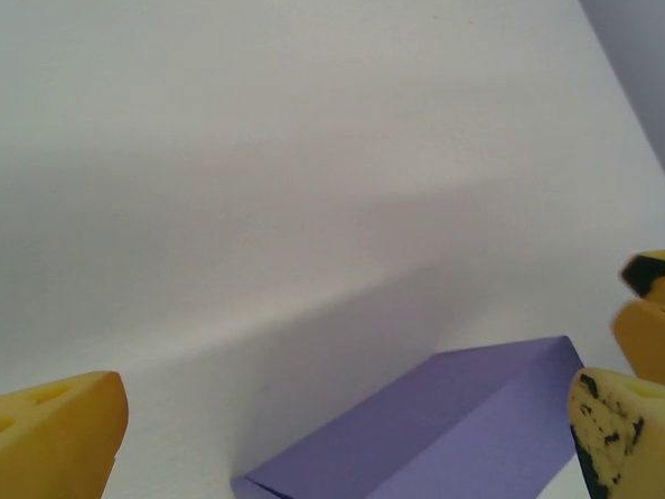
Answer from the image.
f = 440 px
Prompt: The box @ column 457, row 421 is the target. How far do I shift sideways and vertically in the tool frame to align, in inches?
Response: 1.7 in to the right and 2.8 in down

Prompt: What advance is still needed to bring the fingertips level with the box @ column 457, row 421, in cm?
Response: 5.3 cm

